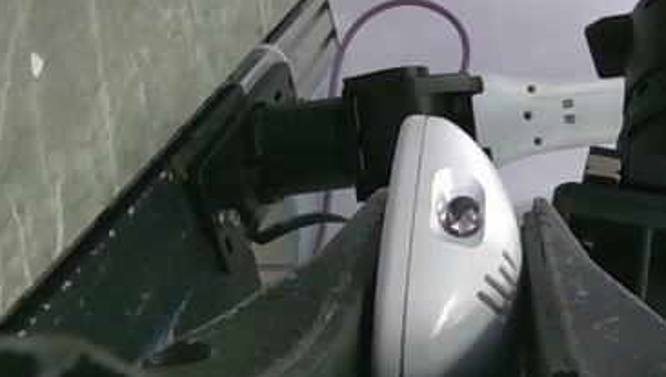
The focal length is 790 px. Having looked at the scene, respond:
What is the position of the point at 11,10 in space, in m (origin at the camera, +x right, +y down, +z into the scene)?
(-0.124, -0.072, 0.337)

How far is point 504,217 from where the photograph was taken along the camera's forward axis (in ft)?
0.348

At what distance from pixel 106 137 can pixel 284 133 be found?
0.153 meters

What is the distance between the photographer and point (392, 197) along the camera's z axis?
0.107 metres

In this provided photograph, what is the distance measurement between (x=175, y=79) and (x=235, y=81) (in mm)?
88

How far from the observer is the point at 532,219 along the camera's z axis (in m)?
0.125

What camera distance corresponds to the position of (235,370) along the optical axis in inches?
2.97

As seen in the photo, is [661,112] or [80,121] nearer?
[661,112]

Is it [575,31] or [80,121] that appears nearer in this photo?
[80,121]

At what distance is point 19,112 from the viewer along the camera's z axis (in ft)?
1.104

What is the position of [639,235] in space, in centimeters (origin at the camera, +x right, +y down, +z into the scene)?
(7.6, 1.2, 18.7)

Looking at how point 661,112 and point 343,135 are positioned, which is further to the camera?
point 343,135

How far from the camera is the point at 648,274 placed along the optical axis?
194 millimetres

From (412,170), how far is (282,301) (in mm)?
25

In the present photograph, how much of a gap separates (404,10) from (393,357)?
0.717 meters

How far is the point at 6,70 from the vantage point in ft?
1.086

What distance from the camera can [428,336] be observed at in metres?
0.096
